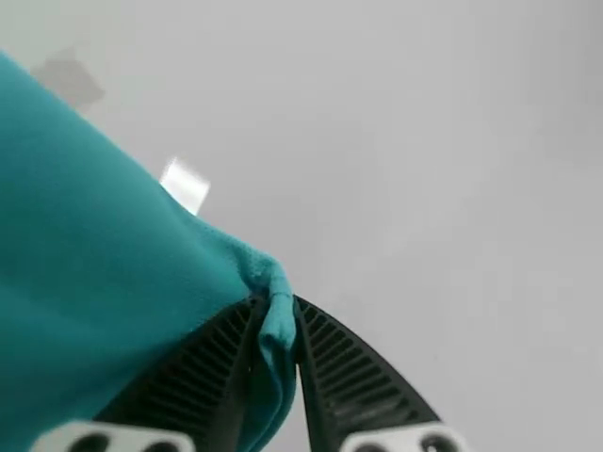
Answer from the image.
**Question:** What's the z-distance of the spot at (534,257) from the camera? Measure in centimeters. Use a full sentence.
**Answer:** The depth of the spot at (534,257) is 37.7 cm.

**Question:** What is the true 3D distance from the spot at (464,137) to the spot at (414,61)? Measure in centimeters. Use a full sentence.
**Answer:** The actual distance between the spot at (464,137) and the spot at (414,61) is close to 7.6 cm.

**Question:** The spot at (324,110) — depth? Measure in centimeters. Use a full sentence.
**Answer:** The estimated depth of the spot at (324,110) from the camera is 32.3 cm.

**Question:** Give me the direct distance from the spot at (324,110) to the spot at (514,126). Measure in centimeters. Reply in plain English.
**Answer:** Straight-line distance, the spot at (324,110) to the spot at (514,126): 18.0 cm.

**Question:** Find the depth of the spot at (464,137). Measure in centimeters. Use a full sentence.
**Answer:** The spot at (464,137) is at a depth of 36.3 cm.

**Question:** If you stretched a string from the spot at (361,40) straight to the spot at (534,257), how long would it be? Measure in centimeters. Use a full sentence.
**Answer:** The actual distance between the spot at (361,40) and the spot at (534,257) is close to 23.9 cm.

